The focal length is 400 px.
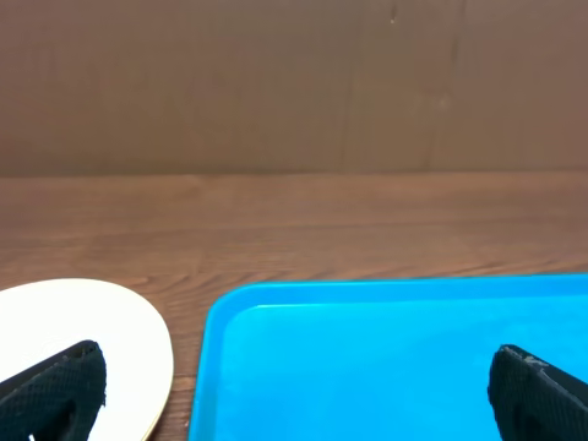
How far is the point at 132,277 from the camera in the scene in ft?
1.27

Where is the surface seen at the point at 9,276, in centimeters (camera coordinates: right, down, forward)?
(-27.6, 5.4, 38.5)

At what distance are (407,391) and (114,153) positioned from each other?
508mm

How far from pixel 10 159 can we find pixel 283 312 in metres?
0.49

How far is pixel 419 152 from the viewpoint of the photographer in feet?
2.07

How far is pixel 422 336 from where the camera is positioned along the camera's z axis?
12.99 inches

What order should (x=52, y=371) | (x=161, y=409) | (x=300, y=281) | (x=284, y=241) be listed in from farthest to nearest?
(x=284, y=241) → (x=300, y=281) → (x=161, y=409) → (x=52, y=371)

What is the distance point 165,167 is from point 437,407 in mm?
489

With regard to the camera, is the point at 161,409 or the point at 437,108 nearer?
the point at 161,409

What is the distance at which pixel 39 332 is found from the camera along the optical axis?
305 millimetres

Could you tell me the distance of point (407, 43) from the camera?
1.777 feet

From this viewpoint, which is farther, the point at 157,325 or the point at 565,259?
the point at 565,259

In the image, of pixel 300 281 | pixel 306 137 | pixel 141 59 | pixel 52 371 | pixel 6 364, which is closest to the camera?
pixel 52 371

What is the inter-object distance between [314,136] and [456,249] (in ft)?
0.88

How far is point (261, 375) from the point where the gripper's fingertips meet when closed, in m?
0.21

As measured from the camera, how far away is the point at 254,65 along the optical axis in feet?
1.76

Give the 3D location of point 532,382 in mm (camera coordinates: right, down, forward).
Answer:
(48, 33, 79)

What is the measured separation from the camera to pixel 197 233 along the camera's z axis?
18.20 inches

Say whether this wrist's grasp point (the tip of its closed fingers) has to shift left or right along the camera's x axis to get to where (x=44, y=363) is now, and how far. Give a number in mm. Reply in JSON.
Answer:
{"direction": "left", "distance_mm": 49}

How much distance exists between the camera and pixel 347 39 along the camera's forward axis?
0.53 meters

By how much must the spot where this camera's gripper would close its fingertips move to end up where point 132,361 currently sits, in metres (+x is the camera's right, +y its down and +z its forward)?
(-0.114, 0.066, 0.186)

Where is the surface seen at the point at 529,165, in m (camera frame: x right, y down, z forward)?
(0.401, -0.093, 0.668)

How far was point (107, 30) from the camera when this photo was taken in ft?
1.64

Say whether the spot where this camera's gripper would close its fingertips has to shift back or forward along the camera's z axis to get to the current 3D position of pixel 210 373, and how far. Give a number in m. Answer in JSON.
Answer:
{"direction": "forward", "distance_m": 0.187}

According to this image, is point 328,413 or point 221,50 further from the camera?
point 221,50

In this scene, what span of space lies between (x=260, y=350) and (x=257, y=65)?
1.265 feet

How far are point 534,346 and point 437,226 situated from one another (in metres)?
0.20
